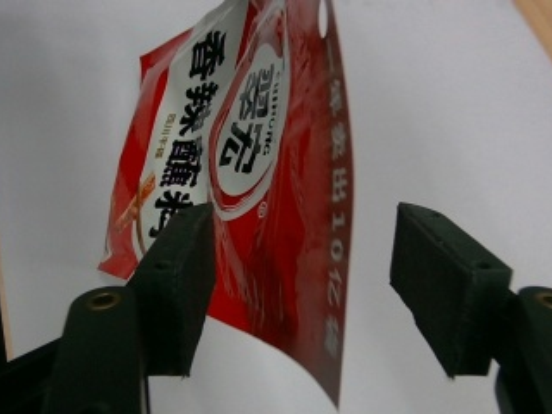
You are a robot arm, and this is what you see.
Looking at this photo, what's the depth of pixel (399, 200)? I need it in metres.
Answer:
roughly 0.292 metres
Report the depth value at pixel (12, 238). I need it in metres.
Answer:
roughly 0.244 metres
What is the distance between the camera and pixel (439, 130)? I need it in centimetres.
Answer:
roughly 32.1 centimetres
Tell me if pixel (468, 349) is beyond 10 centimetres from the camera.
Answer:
no
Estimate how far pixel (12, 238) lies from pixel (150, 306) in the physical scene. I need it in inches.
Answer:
roughly 9.0 inches
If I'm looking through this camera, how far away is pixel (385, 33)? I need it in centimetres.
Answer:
roughly 35.0 centimetres
